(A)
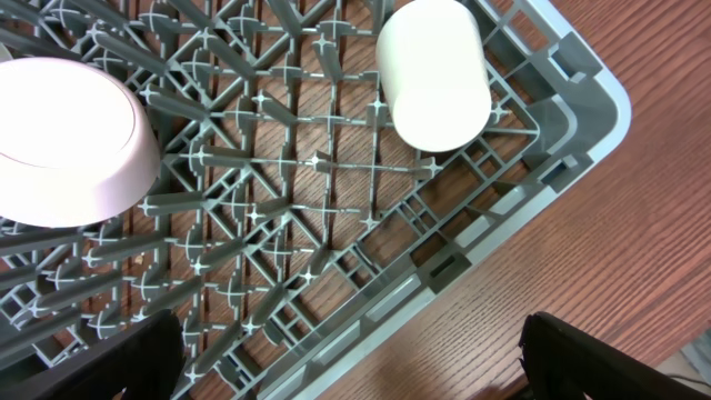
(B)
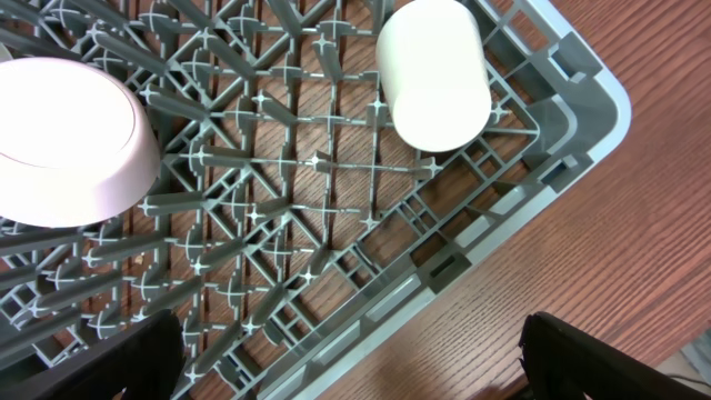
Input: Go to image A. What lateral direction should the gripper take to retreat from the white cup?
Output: Right.
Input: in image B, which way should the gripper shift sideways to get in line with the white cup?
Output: Left.
